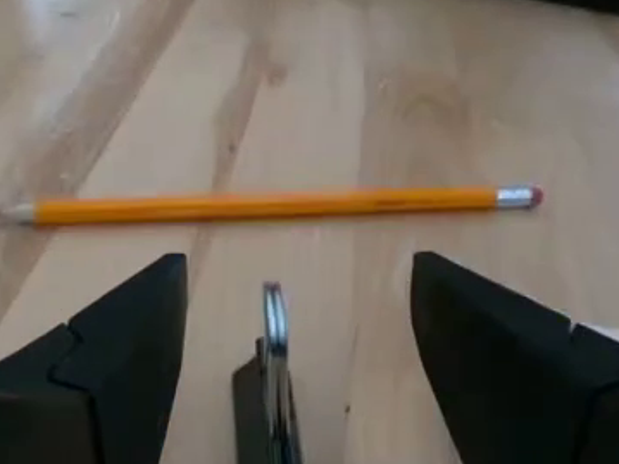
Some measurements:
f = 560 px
distance from fingertips to the orange pencil ... 7.8 cm
